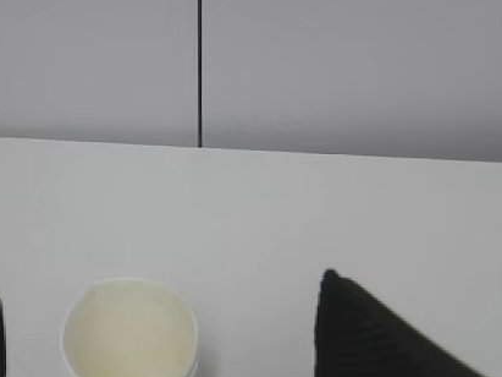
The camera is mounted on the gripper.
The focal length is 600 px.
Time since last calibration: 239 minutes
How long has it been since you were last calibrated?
239 minutes

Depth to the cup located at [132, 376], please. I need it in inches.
It's about 14.2 inches away.

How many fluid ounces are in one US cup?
8 fluid ounces

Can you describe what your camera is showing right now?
A pale, round, cup-like object sits on a plain white surface in front of grey panels, with a blurry dark shape at the lower right.

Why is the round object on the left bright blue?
It isn't blue; it's a pale cream colour.

